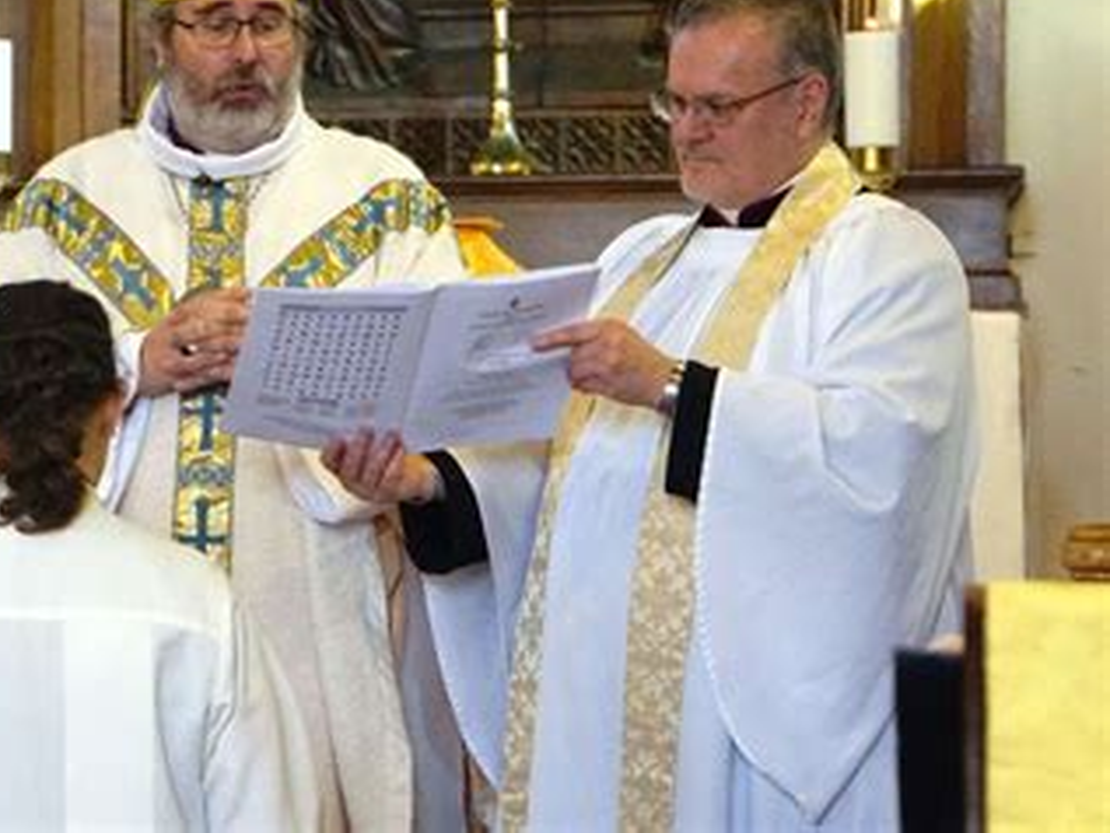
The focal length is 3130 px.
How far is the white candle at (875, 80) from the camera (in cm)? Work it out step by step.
Edges: (872, 29), (872, 148)
Physical size: about 21.6 cm
Size in the image = 148 - 29 = 119 px
Depth = focal length * physical size / size in the image = 3130 * 21.6 / 119 = 568.1 cm
